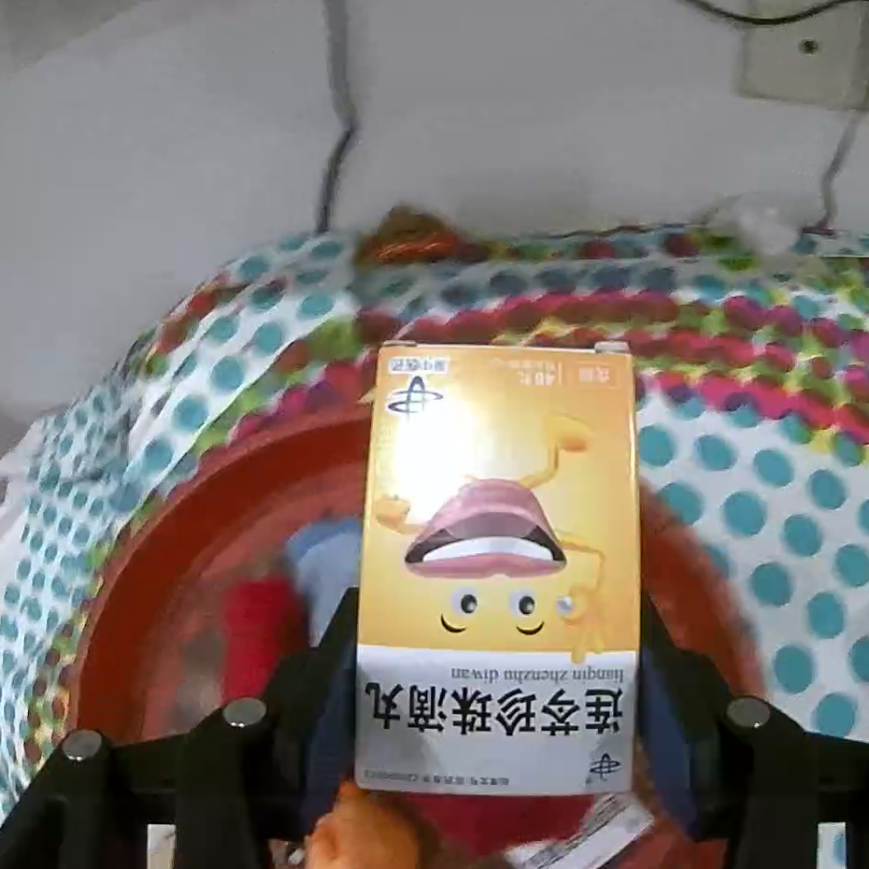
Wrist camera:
the orange medicine box near (502, 495) observed depth:
103 mm
width (the orange medicine box near (502, 495)):
50 mm
depth to the red cloth near (263, 618):
211 mm
